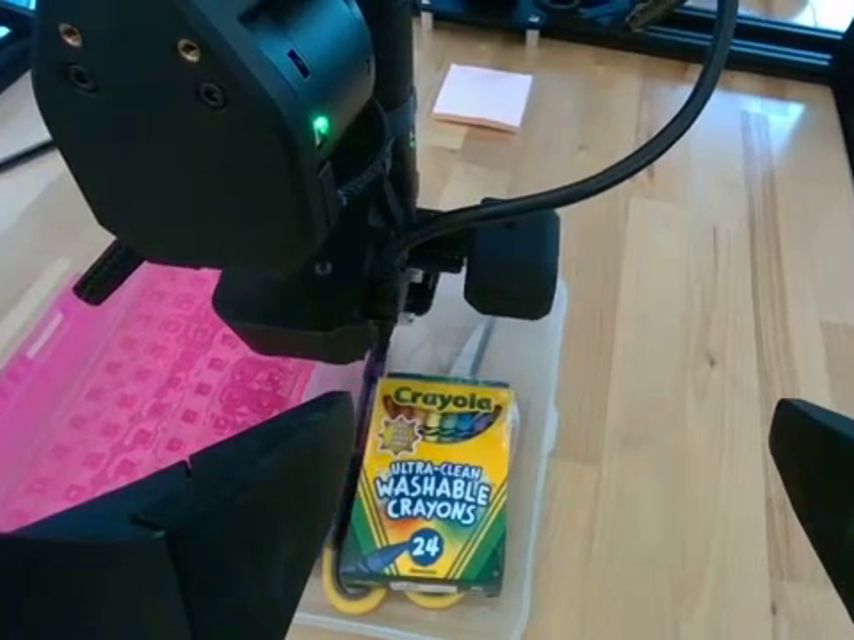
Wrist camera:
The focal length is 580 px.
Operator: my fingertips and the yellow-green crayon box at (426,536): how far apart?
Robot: It's 17.6 centimeters.
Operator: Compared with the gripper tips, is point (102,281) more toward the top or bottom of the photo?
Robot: Point (102,281) is nearer the top of the photo than the gripper tips.
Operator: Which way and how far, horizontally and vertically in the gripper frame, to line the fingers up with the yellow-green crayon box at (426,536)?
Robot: Shift 5.0 centimeters left and 12.3 centimeters down.
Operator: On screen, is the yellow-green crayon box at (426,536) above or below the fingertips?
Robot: The yellow-green crayon box at (426,536) appears below the fingertips in the picture.
